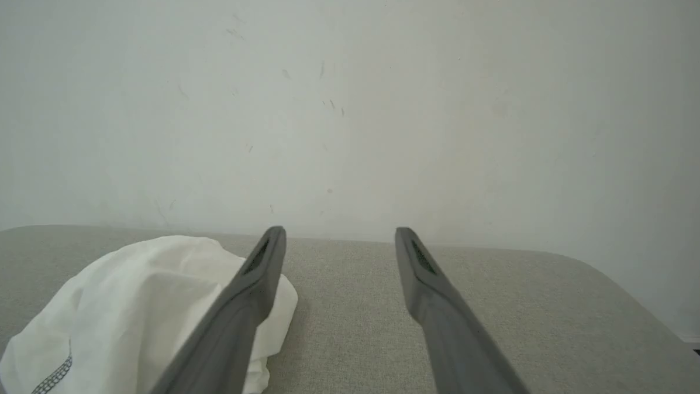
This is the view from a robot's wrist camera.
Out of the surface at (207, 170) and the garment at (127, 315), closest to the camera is the garment at (127, 315).
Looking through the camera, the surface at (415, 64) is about 0.45 meters away.
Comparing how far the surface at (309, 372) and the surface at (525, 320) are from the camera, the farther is the surface at (525, 320).
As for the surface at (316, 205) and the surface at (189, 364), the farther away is the surface at (316, 205).
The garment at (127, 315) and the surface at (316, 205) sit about 0.41 meters from each other.
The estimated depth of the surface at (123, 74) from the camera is 0.51 meters.
